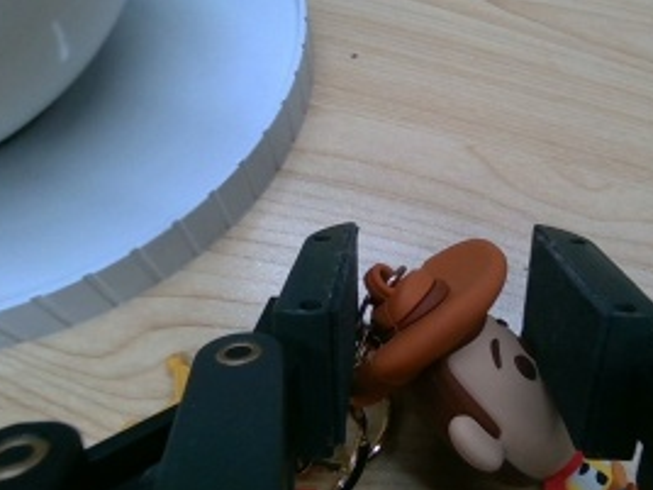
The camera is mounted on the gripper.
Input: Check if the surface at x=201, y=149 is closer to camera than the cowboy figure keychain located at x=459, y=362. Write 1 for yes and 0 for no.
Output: 0
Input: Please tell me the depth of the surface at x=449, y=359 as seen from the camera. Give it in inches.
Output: 3.1 in.
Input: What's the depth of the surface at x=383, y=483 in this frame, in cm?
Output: 10.6 cm.
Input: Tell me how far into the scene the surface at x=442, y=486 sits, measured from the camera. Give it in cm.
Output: 10.5 cm.
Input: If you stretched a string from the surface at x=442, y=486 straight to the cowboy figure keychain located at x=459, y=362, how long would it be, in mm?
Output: 41 mm.
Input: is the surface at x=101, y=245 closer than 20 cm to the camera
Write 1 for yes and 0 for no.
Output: 1
